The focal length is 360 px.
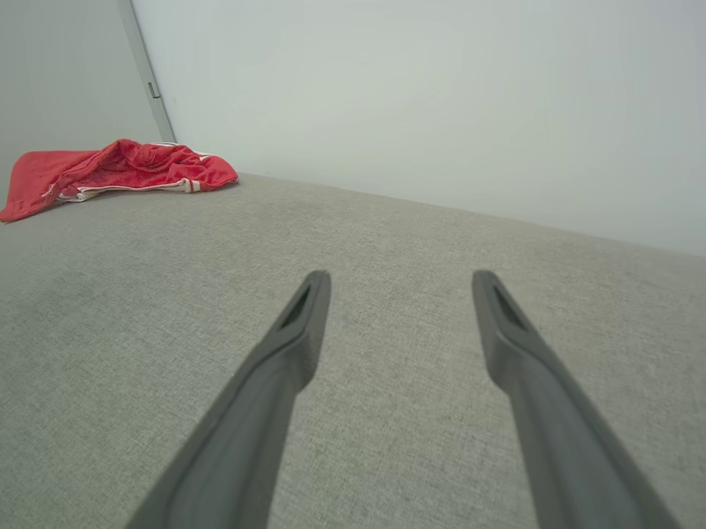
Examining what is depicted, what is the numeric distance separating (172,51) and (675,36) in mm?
890

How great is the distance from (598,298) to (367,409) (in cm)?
20.8

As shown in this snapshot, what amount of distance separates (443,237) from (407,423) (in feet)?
0.704

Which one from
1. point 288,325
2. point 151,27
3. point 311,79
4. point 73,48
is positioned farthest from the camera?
point 151,27

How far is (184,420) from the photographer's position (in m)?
0.222

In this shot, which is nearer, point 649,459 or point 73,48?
point 649,459

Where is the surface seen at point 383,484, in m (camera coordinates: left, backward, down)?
(-0.015, -0.178, 0.109)

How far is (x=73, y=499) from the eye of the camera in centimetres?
19.6

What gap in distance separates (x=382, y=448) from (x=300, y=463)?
4.3cm

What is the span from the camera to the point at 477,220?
408 millimetres

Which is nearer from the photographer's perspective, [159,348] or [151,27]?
[159,348]

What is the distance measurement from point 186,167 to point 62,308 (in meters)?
0.273

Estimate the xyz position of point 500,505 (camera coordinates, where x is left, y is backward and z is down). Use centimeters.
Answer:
(-7.0, -16.2, 11.5)

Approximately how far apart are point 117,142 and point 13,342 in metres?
0.345

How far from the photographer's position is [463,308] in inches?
10.68

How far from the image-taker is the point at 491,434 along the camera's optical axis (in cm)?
18.9

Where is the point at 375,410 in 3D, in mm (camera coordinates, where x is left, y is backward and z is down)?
(-13, -210, 85)

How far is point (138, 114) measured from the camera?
0.856 metres

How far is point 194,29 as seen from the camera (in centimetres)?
73.6

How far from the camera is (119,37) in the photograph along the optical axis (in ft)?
2.564

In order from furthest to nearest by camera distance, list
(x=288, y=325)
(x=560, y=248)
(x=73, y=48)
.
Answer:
(x=73, y=48) > (x=560, y=248) > (x=288, y=325)

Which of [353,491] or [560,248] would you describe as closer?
[353,491]

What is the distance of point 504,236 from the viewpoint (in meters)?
0.368
